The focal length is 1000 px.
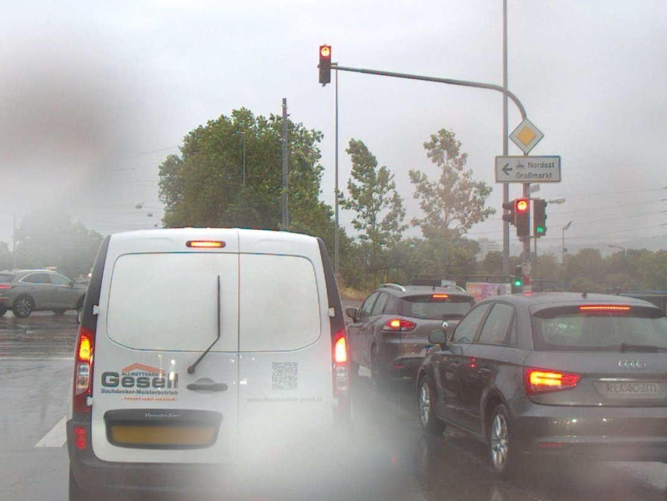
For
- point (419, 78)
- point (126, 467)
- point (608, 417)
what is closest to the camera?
point (126, 467)

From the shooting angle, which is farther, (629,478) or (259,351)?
(629,478)

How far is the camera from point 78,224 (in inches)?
226

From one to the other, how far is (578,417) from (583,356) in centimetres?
42

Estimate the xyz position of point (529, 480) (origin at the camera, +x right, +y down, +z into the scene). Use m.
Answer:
(1.45, 1.63, 7.56)

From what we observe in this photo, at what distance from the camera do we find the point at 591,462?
24.6 ft

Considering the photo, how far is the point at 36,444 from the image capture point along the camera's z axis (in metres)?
5.38

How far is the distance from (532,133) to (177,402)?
19306mm

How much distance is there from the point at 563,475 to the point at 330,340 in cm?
257

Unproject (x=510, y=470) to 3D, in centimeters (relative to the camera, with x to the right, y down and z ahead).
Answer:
(132, 157, 758)

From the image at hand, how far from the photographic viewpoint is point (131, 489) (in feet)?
18.1

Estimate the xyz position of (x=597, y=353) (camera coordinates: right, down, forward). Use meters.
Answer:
(1.96, 0.73, 7.66)

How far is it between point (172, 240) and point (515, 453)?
3412mm

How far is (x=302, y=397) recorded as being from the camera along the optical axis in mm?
5784

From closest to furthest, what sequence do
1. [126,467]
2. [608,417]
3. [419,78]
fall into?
[126,467], [608,417], [419,78]

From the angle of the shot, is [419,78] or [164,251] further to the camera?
[419,78]

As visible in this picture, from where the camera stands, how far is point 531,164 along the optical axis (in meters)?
23.7

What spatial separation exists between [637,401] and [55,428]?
166 inches

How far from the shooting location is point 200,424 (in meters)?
5.60

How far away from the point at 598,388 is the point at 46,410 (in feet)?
13.5

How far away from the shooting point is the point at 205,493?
18.4 ft

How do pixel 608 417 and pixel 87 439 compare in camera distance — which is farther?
pixel 608 417

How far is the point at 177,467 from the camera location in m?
5.60
